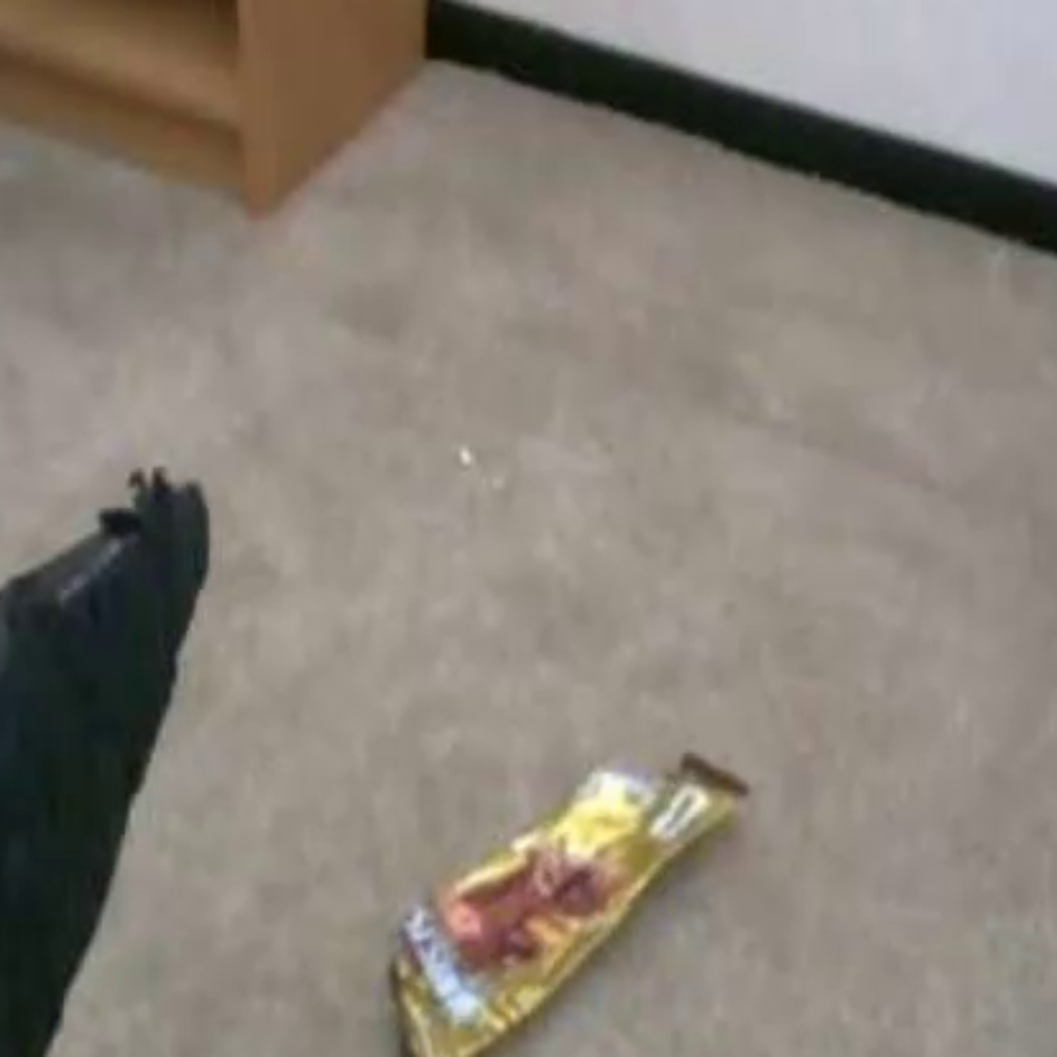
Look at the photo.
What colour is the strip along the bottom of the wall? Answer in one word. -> Black
Is the width of the gold-brown snack wrapper seen at 552,912 above 4 inches? Reply YES or NO. -> NO.
How long is the gold-brown snack wrapper seen at 552,912 at its longest point? No need to be exact. Write numbers in words. -> Eight inches.
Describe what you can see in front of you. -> I'm looking down at a beige-grey carpet with a shiny gold and brown wrapper lying on it near the bottom. A piece of wooden furniture stands at the top left, and a white wall with a black baseboard runs along the top right. A dark, finger-like part, probably of my gripper, reaches in from the left edge.
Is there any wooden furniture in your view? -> Yes, at the top left.
